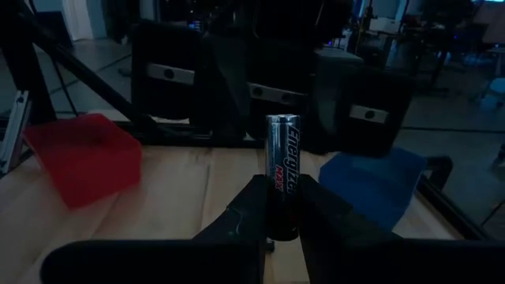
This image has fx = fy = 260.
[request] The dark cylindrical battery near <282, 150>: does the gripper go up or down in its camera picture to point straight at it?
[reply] up
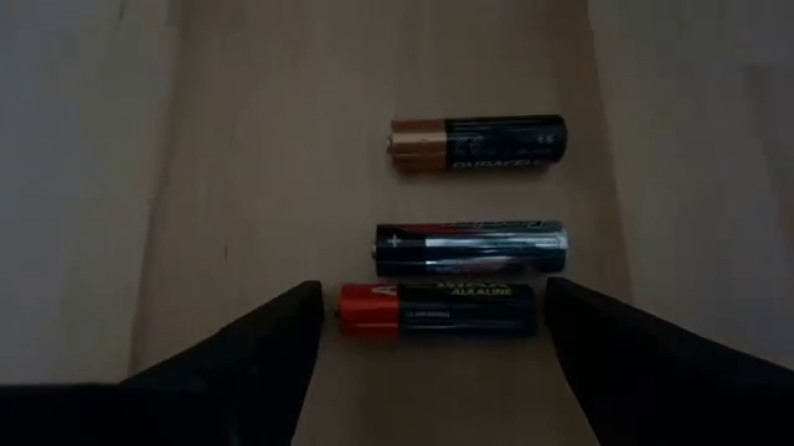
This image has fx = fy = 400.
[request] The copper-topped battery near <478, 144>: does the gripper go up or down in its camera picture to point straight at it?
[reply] up
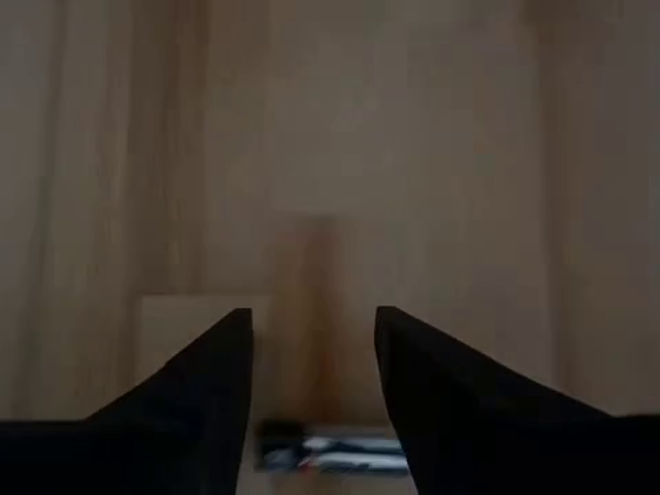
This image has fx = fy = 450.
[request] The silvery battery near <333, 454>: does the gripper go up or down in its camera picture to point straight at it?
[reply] down
